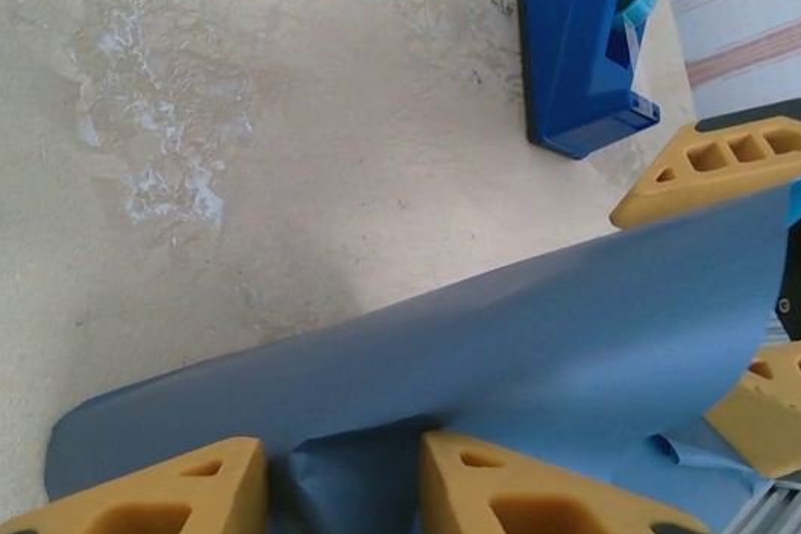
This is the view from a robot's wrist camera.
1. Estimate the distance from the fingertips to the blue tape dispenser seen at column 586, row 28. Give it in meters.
0.376 meters
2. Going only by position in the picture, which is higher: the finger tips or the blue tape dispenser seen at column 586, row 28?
the blue tape dispenser seen at column 586, row 28
